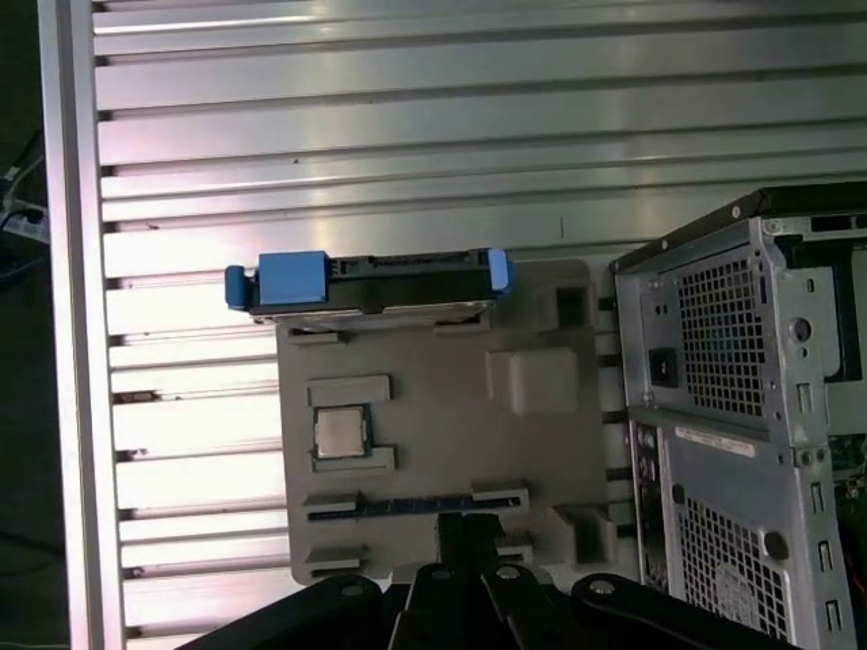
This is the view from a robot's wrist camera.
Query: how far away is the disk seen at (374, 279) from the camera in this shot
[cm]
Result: I'd estimate 22.1 cm.
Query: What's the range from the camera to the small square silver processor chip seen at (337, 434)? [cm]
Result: 35.4 cm.
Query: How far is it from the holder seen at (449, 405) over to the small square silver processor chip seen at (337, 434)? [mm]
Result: Around 76 mm.
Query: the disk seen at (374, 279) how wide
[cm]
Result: Roughly 2.3 cm.
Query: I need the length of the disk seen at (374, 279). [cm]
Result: Looks like 11.3 cm.
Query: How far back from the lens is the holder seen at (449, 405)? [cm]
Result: Close to 36.5 cm.
